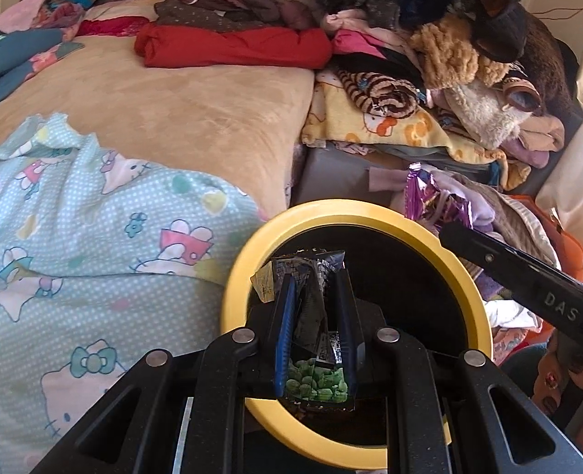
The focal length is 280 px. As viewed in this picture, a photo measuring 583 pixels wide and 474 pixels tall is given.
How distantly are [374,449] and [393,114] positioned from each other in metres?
0.736

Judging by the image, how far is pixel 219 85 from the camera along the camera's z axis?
50.1cm

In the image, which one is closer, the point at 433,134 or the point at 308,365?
the point at 308,365

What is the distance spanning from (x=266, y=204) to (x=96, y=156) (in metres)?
0.245

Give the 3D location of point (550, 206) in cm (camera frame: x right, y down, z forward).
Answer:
(82.8, -7.9, 61.8)

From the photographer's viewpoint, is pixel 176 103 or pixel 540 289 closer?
pixel 540 289

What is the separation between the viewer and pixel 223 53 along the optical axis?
55.7cm

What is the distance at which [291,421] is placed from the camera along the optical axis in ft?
0.532

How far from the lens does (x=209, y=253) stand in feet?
0.859

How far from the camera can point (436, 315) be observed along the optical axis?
29.8cm

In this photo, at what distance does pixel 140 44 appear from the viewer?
541 millimetres

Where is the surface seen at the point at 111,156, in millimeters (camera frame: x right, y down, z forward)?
(-224, -94, 287)

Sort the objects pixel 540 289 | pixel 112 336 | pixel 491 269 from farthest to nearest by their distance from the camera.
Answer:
pixel 112 336, pixel 491 269, pixel 540 289

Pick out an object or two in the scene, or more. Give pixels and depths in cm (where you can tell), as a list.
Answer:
- dark snack wrapper (312, 322): 11.0 cm
- tan blanket (174, 107): 42.7 cm
- light-blue cartoon sheet (60, 222)
- yellow-rimmed black bin (239, 290): 21.4 cm
- purple wrapper (431, 198)

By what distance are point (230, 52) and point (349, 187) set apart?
494 mm

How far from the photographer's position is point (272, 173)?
16.66 inches

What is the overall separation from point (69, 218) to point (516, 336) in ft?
2.769

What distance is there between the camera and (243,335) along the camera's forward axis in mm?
81
